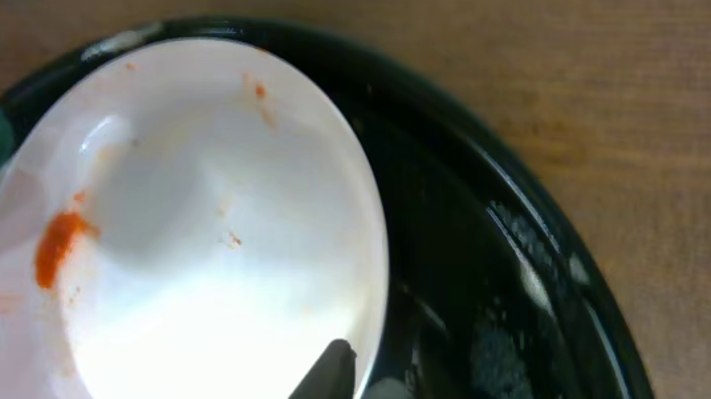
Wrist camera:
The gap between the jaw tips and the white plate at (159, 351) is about 5 inches.
